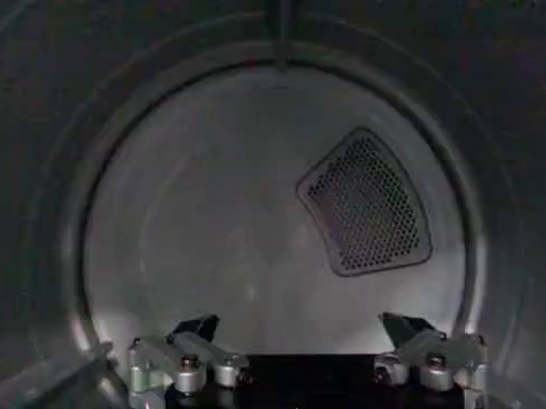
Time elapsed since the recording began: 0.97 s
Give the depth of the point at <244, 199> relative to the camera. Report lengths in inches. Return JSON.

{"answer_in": 21.5}

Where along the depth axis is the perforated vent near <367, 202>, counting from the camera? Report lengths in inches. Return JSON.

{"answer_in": 20.9}

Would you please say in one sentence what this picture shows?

It shows a gripper's view into an empty-looking metal drum, much like that of a clothes dryer, with a panel full of small holes on its back wall.

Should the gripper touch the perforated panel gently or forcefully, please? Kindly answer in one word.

Gently

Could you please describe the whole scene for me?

The camera looks into a dim, round metal drum that resembles the inside of a clothes dryer. On the back wall there is a perforated panel to the right of centre, and no clothes are visible. Parts of a gripper with silver-coloured joints and dark tips show along the bottom edge.

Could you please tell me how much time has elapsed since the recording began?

0.97 s have elapsed since the recording began.

